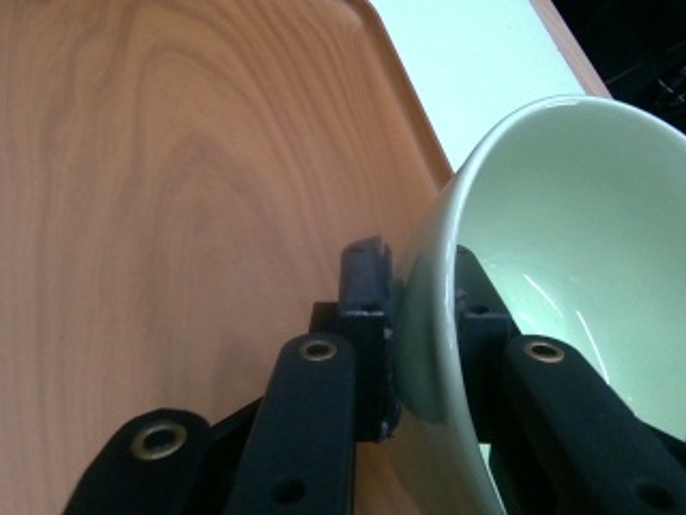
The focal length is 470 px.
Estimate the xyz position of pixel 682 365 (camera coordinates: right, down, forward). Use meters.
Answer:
(0.105, 0.033, 0.139)

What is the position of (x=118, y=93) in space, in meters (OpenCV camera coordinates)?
(-0.099, -0.073, 0.208)

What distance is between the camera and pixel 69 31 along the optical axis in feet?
0.697

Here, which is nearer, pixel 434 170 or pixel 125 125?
pixel 125 125

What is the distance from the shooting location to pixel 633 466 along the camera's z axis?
0.156 ft

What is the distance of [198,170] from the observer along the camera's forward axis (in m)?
0.207

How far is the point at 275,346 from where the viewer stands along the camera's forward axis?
18.6cm

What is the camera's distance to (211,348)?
0.576ft

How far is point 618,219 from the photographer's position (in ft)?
0.497

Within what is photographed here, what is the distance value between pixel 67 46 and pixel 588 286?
0.781 feet

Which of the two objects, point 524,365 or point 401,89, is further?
point 401,89

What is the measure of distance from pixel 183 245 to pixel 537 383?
15.8 cm

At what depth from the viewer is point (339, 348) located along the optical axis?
0.072m

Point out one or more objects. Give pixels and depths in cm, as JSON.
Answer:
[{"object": "bowl", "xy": [614, 282], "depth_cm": 15.7}]

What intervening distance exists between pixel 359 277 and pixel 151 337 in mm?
111

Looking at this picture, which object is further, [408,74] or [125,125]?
[408,74]

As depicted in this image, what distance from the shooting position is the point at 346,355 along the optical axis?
7.0 cm

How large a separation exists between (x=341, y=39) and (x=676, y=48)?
1.333m
